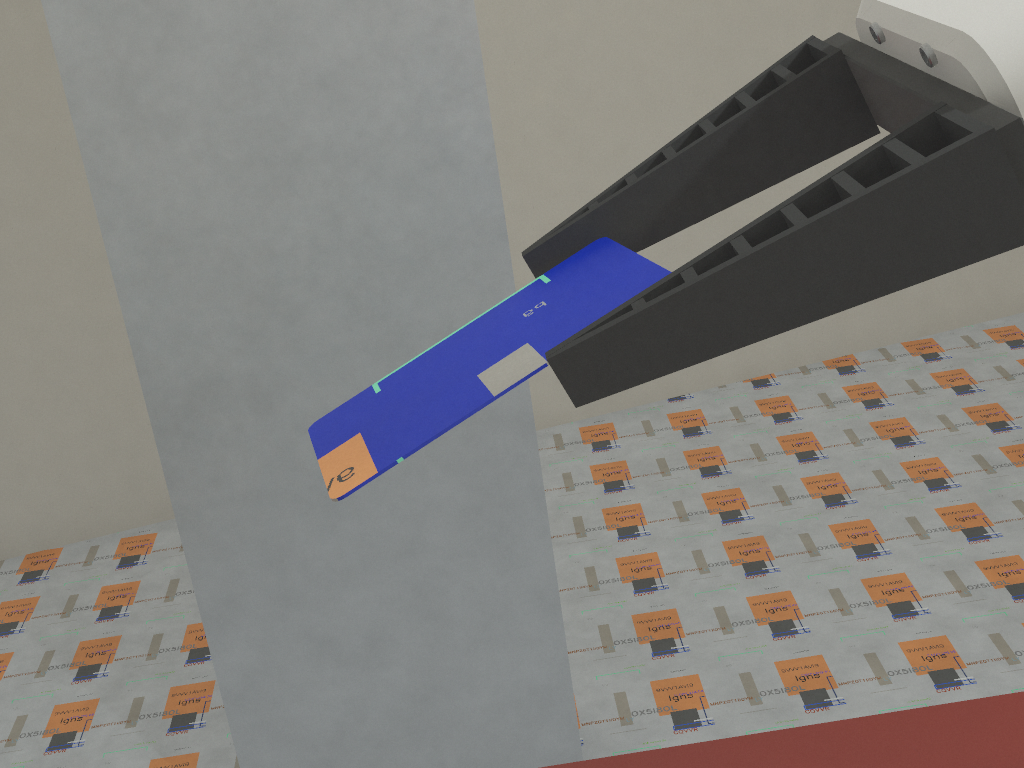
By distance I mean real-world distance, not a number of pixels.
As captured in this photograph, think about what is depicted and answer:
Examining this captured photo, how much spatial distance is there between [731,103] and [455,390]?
108mm

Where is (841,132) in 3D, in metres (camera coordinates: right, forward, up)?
(0.079, 0.337, 0.060)

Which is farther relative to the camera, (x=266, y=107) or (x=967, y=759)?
(x=266, y=107)

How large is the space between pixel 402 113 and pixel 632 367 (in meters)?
1.302

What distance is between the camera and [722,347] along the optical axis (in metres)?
0.269

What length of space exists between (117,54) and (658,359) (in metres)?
1.343

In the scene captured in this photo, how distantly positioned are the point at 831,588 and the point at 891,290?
6.891 feet

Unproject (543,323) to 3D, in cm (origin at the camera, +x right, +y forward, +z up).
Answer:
(0.7, 31.2, 1.3)

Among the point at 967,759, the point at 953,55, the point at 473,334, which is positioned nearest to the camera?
the point at 953,55

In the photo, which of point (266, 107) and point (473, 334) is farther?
point (266, 107)

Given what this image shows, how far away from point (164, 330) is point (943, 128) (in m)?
1.428

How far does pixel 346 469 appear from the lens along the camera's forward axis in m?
0.300

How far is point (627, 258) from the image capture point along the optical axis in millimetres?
319

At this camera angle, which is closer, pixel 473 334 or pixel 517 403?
pixel 473 334

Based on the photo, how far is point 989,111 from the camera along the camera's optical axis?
25.4 centimetres

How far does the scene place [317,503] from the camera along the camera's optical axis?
5.591ft

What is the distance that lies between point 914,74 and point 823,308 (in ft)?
0.213

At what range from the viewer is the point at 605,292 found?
30.8 cm

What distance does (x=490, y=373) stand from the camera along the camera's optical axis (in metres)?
0.303

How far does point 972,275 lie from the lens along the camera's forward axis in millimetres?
3167

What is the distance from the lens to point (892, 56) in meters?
0.313

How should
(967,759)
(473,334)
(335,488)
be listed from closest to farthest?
(335,488), (473,334), (967,759)

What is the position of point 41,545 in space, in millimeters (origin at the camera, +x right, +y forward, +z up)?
(-938, 2795, -322)
